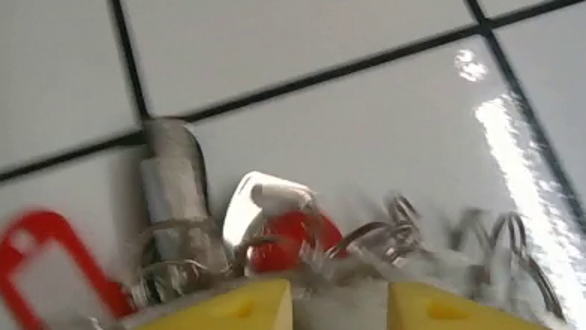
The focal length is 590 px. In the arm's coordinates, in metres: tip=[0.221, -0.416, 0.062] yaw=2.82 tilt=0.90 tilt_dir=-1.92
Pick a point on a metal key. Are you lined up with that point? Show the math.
Metal key: at (170, 188)
Where the gripper would land if lowered straight down: (334, 324)
Error right in the image ~ -0.042 m
Error up in the image ~ 0.034 m
Image right, in the arm's axes = (cos(yaw), sin(yaw)) = (cos(2.82), sin(2.82)) = (-0.949, 0.316)
Image up, in the arm's axes = (-sin(yaw), cos(yaw)) = (-0.316, -0.949)
Move = error right * image right + error up * image up = -0.042 * (-0.949, 0.316) + 0.034 * (-0.316, -0.949) = (0.029, -0.046) m
New position = tip + move = (0.221, -0.416) + (0.029, -0.046) = (0.250, -0.462) m
Length of the move = sqrt(0.029**2 + (-0.046)**2) = 0.054 m
Lined up (within 0.02 m)? 0.054 >= 0.02, so no
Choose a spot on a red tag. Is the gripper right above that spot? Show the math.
Red tag: at (38, 267)
Where the gripper would land if lowered straight down: (334, 324)
Error right in the image ~ -0.073 m
Error up in the image ~ 0.014 m
Image right, in the arm's axes = (cos(yaw), sin(yaw)) = (cos(2.82), sin(2.82)) = (-0.949, 0.316)
Image up, in the arm's axes = (-sin(yaw), cos(yaw)) = (-0.316, -0.949)
Move = error right * image right + error up * image up = -0.073 * (-0.949, 0.316) + 0.014 * (-0.316, -0.949) = (0.065, -0.036) m
New position = tip + move = (0.221, -0.416) + (0.065, -0.036) = (0.286, -0.452) m
Length of the move = sqrt(0.065**2 + (-0.036)**2) = 0.074 m
Lined up (within 0.02 m)? 0.074 >= 0.02, so no
